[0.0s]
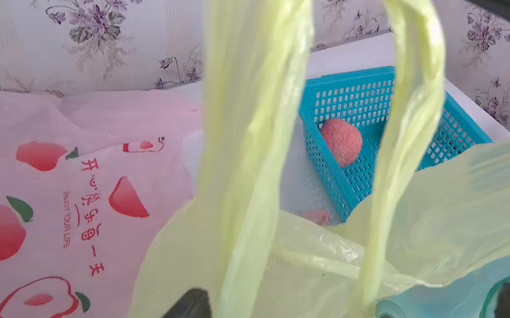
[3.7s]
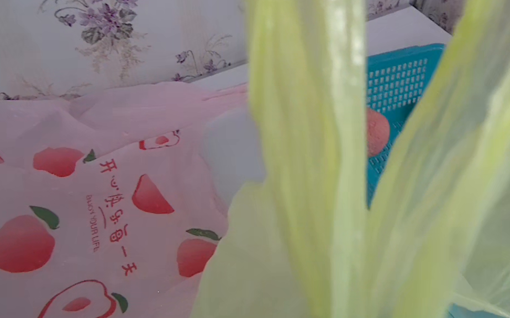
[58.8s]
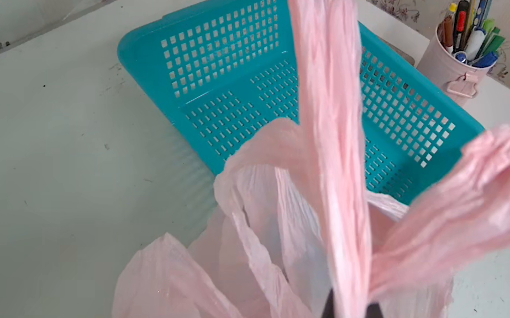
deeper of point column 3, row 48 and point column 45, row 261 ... point column 3, row 48
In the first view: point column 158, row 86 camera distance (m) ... 0.690
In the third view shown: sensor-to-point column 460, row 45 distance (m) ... 0.459
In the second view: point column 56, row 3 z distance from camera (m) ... 0.494
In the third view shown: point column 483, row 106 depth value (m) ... 0.540
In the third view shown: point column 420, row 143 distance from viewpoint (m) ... 0.450
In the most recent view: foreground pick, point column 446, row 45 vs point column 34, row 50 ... point column 446, row 45
